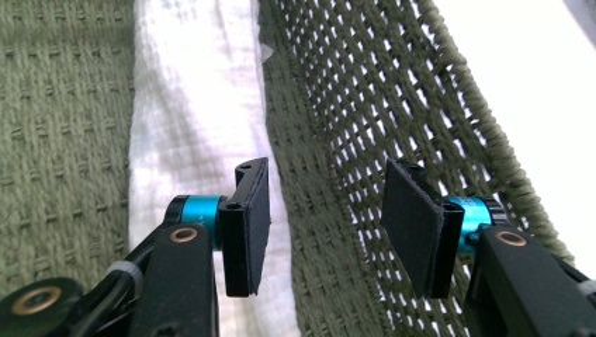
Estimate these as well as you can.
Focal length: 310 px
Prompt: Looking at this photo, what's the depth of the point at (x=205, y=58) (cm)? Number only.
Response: 16.9

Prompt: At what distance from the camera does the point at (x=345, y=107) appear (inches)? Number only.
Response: 7.5

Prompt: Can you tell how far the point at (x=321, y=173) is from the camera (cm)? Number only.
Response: 21.1

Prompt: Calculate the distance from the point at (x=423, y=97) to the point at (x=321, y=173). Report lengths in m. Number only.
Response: 0.092

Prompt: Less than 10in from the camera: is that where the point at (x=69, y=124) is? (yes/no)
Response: Yes

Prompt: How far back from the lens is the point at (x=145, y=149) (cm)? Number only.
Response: 16.1

